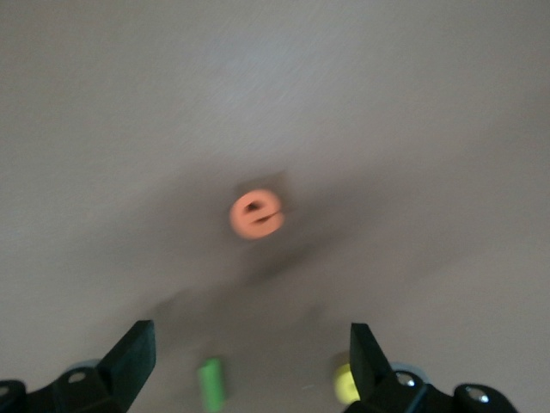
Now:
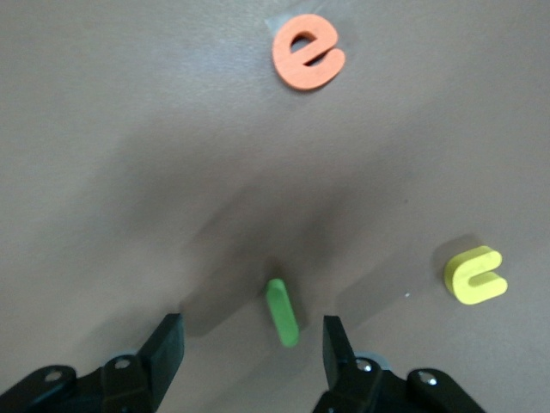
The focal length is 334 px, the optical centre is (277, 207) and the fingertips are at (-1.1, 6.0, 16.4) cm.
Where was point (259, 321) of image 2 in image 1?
[195, 387]
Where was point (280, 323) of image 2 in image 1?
[210, 392]
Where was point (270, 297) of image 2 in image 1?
[206, 370]
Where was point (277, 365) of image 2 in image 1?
out of view
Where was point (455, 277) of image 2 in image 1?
[337, 381]
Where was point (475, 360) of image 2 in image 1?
out of view
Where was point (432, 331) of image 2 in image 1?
out of view
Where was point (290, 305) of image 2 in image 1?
[221, 380]
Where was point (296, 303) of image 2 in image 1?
[226, 379]
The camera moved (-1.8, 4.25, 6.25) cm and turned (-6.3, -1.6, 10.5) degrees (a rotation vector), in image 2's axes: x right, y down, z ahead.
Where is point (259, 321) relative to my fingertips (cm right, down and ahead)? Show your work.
Match in image 1: (195, 387)
Lens distortion: small
Without the rotation = (195, 387) rotated by (6.3, 1.6, -10.5) degrees = (238, 352)
Shift in y = 352 - 321 = 31 px
Pixels from centre = 352 - 207 = 145 px
Depth = (focal length · move down - pixels from centre · move ahead) / shift = (334 · 4.25 - 145 · 6.25) / 31 = (1419.5 - 906.25) / 31 = 513.25 / 31 = 16.6 cm
Right of the camera = (x - centre x) · depth / focal length = (259 - 277) · 16.6 / 334 = -0.9 cm
Down from the camera = (y - centre y) · depth / focal length = (321 - 207) · 16.6 / 334 = 5.7 cm
From the fingertips = (right, down, depth) - fingertips = (-0.9, 5.7, 16.6) - (-1.1, 6.0, 16.4) = (0.2, -0.3, 0.2) cm
Between the fingers? yes
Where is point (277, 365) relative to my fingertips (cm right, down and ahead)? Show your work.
Match in image 1: out of view, so can't triangulate
Estimated depth ≈ 16.5 cm
Right of the camera = (x - centre x) · depth / focal length = (277 - 277) · 16.5 / 334 = 0.0 cm
Down from the camera = (y - centre y) · depth / focal length = (365 - 207) · 16.5 / 334 = 7.8 cm
From the fingertips = (right, down, depth) - fingertips = (0.0, 7.8, 16.5) - (-1.1, 6.0, 16.4) = (1.1, 1.8, 0.1) cm
Between the fingers? no
